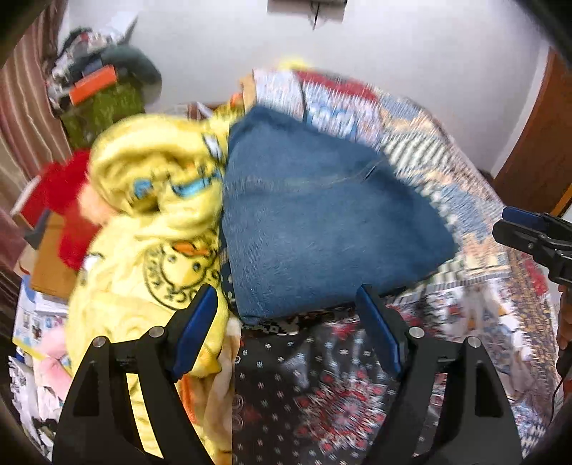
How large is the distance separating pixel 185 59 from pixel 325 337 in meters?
1.48

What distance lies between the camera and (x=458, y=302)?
209 millimetres

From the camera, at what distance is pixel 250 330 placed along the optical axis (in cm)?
22.1

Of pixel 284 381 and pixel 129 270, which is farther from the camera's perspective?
pixel 129 270

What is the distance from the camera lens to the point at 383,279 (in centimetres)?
17.6

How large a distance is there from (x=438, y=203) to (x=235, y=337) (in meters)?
0.35

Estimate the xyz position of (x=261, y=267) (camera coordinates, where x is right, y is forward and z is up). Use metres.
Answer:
(-0.021, 0.175, -0.029)

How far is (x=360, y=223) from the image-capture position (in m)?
0.20

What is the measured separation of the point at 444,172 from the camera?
1.123 feet

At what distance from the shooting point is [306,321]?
22.0 cm

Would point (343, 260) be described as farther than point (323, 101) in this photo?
No

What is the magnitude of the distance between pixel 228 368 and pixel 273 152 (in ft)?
0.81

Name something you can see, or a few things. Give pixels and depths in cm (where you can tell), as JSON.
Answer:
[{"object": "patchwork bedspread", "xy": [465, 229], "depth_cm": 26.6}, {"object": "wooden door", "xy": [536, 154]}, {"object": "dark patterned garment", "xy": [322, 386], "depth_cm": 17.2}, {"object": "yellow cartoon-print blanket", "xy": [157, 200], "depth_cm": 26.1}, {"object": "cardboard box", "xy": [50, 265]}, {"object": "folded blue jeans", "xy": [315, 229], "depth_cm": 19.1}]

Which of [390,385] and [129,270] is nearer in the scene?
[390,385]

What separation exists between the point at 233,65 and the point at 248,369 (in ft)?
4.60

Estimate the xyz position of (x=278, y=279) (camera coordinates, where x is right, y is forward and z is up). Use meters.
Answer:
(-0.006, 0.170, -0.038)

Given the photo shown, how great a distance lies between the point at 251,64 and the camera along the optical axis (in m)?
1.00

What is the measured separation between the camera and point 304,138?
28.0 centimetres
